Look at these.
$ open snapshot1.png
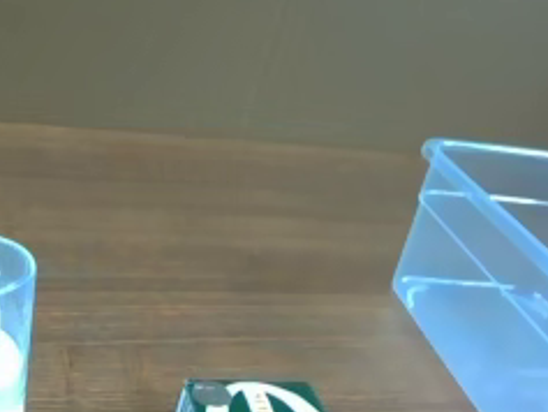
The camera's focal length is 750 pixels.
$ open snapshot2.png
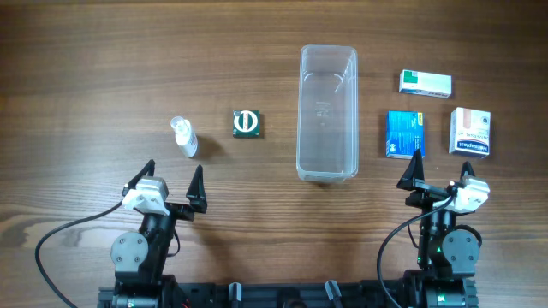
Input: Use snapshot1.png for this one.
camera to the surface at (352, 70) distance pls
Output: 0.682 meters
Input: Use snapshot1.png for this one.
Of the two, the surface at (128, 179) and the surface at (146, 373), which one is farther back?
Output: the surface at (128, 179)
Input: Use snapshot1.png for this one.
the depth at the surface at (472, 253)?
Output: 0.428 meters
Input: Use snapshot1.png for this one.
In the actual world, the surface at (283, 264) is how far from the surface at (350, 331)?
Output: 0.070 meters
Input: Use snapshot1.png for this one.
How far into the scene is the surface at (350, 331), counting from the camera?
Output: 0.458 meters
